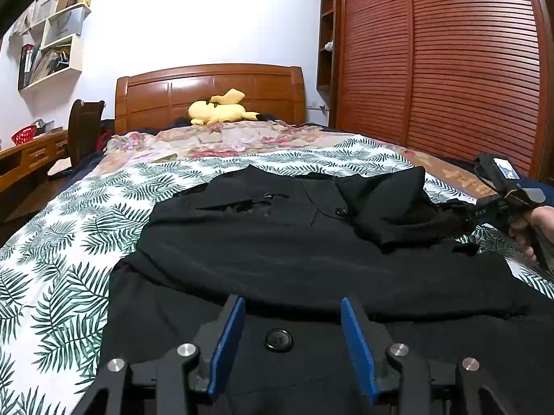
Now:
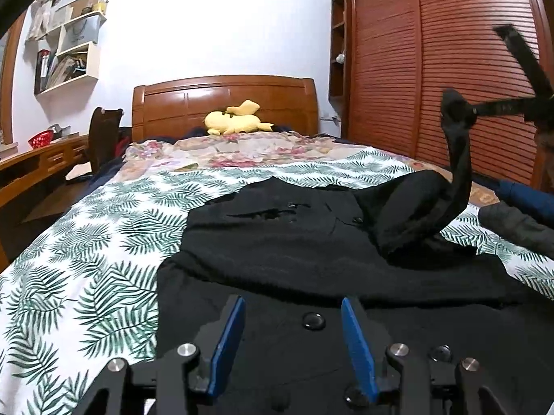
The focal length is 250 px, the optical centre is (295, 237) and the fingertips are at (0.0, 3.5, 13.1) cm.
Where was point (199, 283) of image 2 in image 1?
[154, 288]
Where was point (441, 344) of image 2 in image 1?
[440, 357]
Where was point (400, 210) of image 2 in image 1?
[389, 202]
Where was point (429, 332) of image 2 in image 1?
[427, 343]
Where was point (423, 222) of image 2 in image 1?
[414, 215]
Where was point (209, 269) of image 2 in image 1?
[163, 273]
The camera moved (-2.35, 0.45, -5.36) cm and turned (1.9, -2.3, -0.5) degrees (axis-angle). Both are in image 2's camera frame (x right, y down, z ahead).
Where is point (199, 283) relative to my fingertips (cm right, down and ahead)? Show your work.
Match in image 1: (154, 288)
Lens distortion: too large to triangulate
Estimated depth ≈ 28.4 cm
Right of the camera ≈ -11.6 cm
Down from the camera ≈ 5.5 cm
From the fingertips = (right, down, depth) - fingertips = (-11.6, 5.5, 28.4) - (0.0, 3.5, 13.1) = (-11.6, 2.0, 15.3) cm
If I closed now, would that point be between the fingertips? no
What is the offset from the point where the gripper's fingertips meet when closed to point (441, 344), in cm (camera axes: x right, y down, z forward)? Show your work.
Match in image 1: (440, 357)
Lens distortion: too large to triangulate
Estimated depth ≈ 19.1 cm
Right of the camera ≈ 13.8 cm
Down from the camera ≈ 10.1 cm
From the fingertips = (right, down, depth) - fingertips = (13.8, 10.1, 19.1) - (0.0, 3.5, 13.1) = (13.8, 6.6, 6.0) cm
If I closed now, would that point be between the fingertips? no
